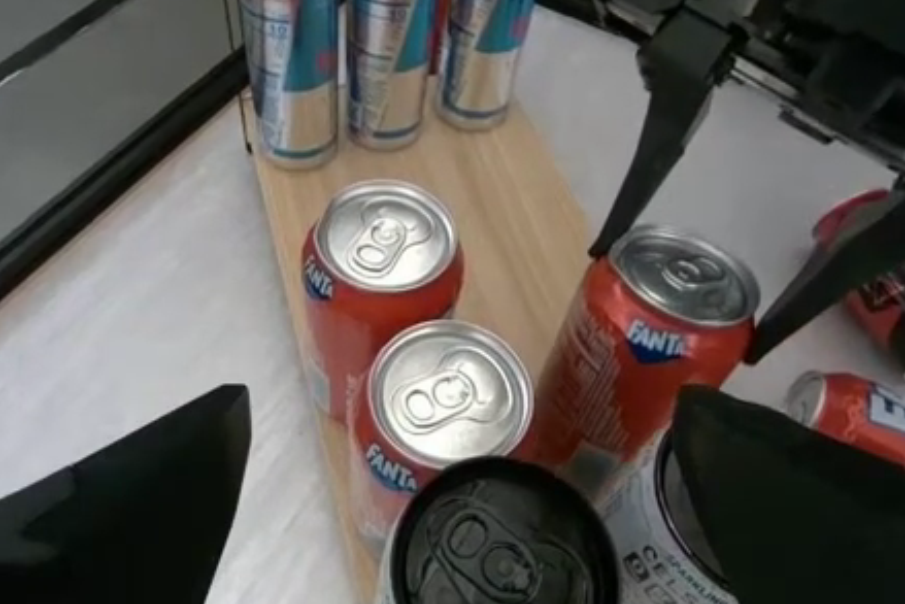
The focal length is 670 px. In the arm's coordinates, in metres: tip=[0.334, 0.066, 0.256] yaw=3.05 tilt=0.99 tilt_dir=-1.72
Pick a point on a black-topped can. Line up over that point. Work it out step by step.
Black-topped can: pixel (497, 561)
Going straight down, the gripper lands at: (415, 529)
Offset right in the image ≈ 0.020 m
Offset up in the image ≈ -0.006 m
Image right, in the arm's axes = (cos(yaw), sin(yaw)) = (cos(3.05), sin(3.05)) = (-0.996, 0.091)
Image up, in the arm's axes = (-sin(yaw), cos(yaw)) = (-0.091, -0.996)
Move = offset right × image right + offset up × image up = 0.020 × (-0.996, 0.091) + (-0.006) × (-0.091, -0.996) = (-0.019, 0.008) m
New position = tip + move = (0.334, 0.066) + (-0.019, 0.008) = (0.315, 0.074) m
Distance to move = √((-0.019)² + 0.008²) = 0.021 m
Lined up already (within 0.02 m)? 0.021 ≥ 0.02, so no
